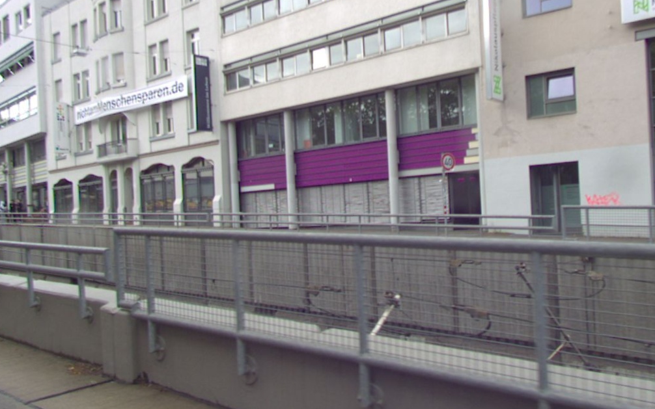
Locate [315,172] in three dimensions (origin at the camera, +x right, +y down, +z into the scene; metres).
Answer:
(-0.58, -1.51, 31.75)

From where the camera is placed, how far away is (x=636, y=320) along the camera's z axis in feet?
32.8

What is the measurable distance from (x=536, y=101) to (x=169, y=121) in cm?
2333

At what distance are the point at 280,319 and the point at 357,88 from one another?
1539 centimetres

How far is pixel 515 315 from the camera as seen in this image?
1142cm

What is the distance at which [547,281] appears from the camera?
11035 millimetres

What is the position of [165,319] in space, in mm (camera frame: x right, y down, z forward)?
(-4570, 3164, 18495)

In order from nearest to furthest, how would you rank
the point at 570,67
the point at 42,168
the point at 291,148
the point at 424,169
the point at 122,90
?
the point at 570,67 < the point at 424,169 < the point at 291,148 < the point at 122,90 < the point at 42,168

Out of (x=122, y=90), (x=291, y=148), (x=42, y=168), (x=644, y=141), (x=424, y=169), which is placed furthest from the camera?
(x=42, y=168)

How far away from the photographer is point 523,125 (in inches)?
928

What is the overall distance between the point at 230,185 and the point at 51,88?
2109 cm

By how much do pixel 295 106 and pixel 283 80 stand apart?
5.39 ft

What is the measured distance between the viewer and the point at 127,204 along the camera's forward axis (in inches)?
1662

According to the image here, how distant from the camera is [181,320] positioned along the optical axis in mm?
18535

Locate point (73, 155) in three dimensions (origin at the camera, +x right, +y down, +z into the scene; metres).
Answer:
(-17.88, -3.39, 46.45)

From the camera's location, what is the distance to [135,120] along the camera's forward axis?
40.9 m

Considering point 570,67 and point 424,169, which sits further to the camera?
point 424,169

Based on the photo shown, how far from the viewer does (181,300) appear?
18.5 meters

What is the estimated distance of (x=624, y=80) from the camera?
21324 millimetres

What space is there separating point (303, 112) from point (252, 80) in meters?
3.28

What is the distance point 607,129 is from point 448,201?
7240mm

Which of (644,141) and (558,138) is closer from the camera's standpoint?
(644,141)
